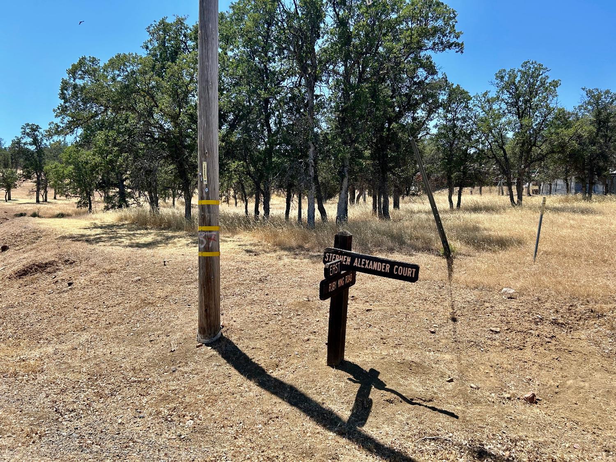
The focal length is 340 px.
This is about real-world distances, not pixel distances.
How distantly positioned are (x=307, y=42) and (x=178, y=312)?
11493mm

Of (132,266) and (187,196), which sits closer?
(132,266)

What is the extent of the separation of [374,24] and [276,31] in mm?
3758

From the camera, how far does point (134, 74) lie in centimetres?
1432

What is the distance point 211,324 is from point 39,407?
1830 mm

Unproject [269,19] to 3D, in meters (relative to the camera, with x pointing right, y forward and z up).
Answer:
(-1.48, 13.01, 8.15)

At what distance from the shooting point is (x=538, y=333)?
4480mm

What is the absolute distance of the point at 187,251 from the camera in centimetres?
935

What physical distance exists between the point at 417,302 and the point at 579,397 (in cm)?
245

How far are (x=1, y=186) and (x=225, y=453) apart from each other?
58.3 m

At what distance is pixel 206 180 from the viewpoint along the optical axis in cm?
417

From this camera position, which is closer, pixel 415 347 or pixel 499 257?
pixel 415 347

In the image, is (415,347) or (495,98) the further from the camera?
(495,98)

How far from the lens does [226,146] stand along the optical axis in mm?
15258

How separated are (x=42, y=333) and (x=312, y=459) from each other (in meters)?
4.92

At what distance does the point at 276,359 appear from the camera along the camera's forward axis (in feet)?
13.1

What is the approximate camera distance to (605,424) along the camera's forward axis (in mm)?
2873

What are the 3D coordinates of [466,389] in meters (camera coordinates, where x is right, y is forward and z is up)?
(1.58, 3.36, -1.58)

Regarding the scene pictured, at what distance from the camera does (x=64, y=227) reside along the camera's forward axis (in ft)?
47.2

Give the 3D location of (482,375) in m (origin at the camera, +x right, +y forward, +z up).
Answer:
(1.88, 3.64, -1.56)

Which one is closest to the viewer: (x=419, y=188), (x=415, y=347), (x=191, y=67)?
(x=415, y=347)

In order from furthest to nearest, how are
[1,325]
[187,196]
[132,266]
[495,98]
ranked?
1. [495,98]
2. [187,196]
3. [132,266]
4. [1,325]

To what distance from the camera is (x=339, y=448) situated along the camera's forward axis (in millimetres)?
2617
